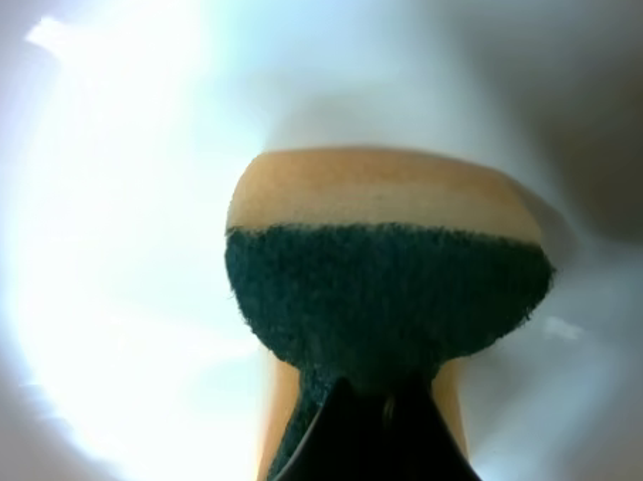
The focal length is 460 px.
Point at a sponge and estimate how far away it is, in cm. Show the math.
Pixel: (389, 268)
Edges: (252, 326), (500, 174)
Size in pixels = sqrt((500 - 252)^2 + (326 - 174)^2) = 291 px
Actual size: about 5.9 cm
Distance = focal length * actual size / size in pixels = 460 * 5.9 / 291 = 9.3 cm
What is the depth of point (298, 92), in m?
0.086
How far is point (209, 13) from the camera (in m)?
0.079
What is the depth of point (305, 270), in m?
0.086
